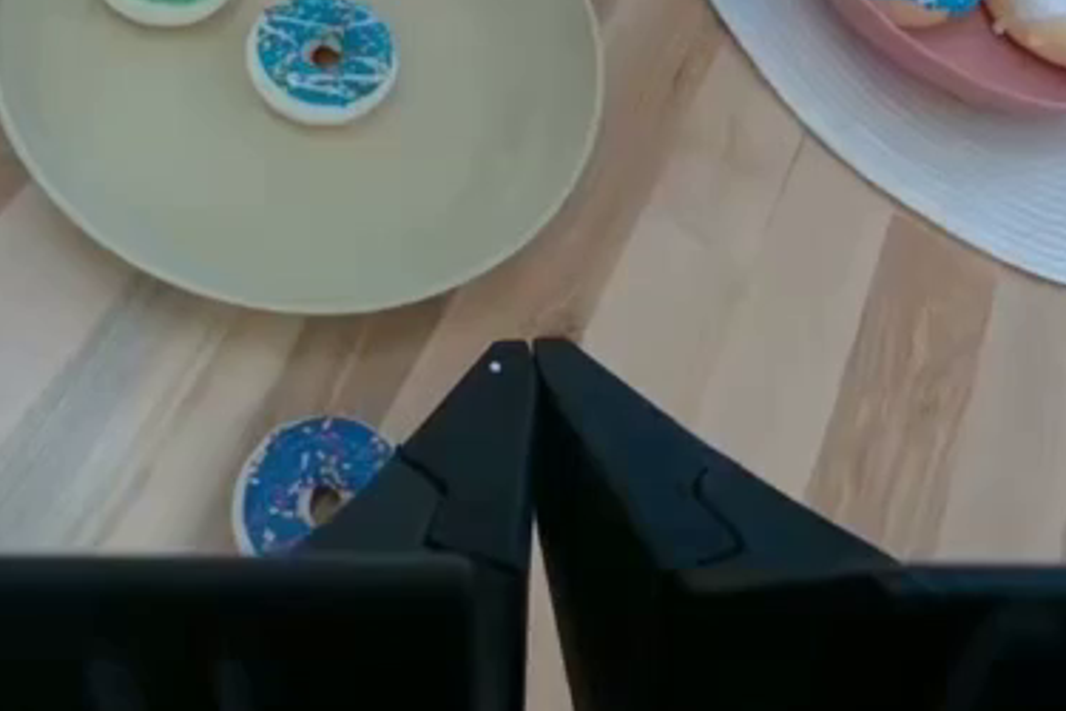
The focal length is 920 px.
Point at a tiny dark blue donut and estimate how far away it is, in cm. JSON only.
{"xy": [305, 479], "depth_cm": 24.9}
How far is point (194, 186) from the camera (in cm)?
28.6
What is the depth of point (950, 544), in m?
0.300
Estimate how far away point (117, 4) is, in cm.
29.7
